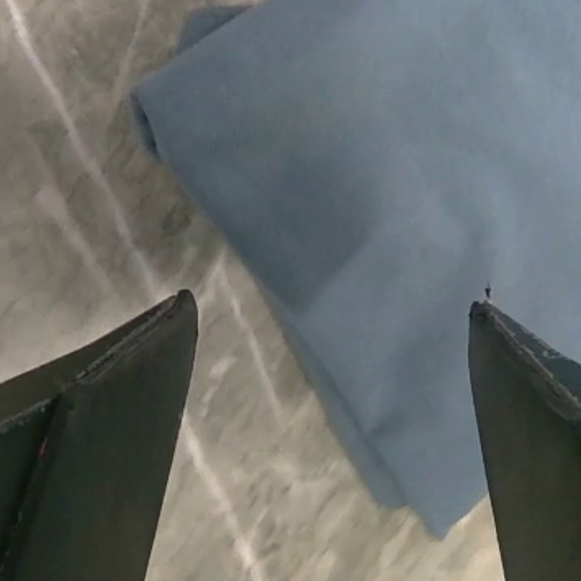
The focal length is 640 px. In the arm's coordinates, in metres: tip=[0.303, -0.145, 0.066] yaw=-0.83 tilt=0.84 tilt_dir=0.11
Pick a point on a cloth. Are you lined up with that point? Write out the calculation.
Cloth: pixel (519, 95)
Going straight down, the gripper lands at: (261, 274)
Error right in the image ~ 0.086 m
Error up in the image ~ 0.048 m
Image right, in the arm's axes = (cos(yaw), sin(yaw)) = (cos(-0.83), sin(-0.83)) = (0.675, -0.738)
Image up, in the arm's axes = (-sin(yaw), cos(yaw)) = (0.738, 0.675)
Move = error right * image right + error up * image up = 0.086 * (0.675, -0.738) + 0.048 * (0.738, 0.675) = (0.093, -0.031) m
Target = tip + move = (0.303, -0.145) + (0.093, -0.031) = (0.396, -0.176) m
Distance to move = sqrt(0.093**2 + (-0.031)**2) = 0.098 m
Lined up (within 0.02 m)? 0.098 >= 0.02, so no
